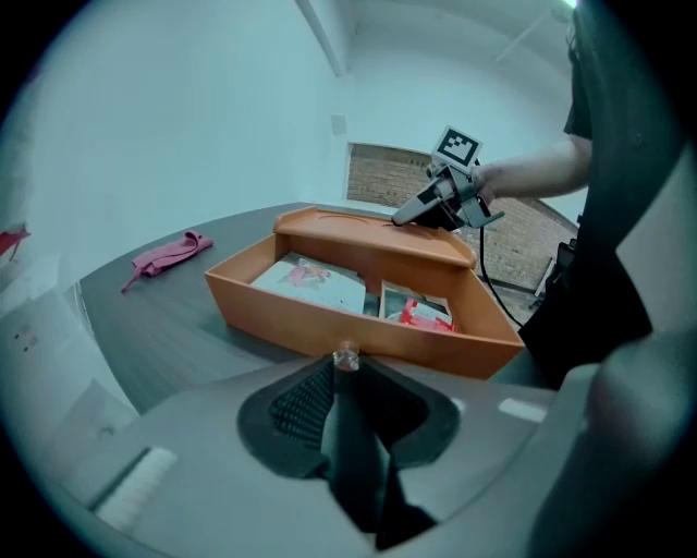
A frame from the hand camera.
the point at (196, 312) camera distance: 13.6 cm
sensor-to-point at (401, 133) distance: 122.3 cm
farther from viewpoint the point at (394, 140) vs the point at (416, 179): the point at (416, 179)
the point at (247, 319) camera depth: 13.2 cm
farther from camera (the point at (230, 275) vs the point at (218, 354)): the point at (230, 275)
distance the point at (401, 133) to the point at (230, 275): 185.5 cm
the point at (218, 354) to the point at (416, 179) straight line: 196.1 cm
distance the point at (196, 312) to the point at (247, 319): 6.9 cm
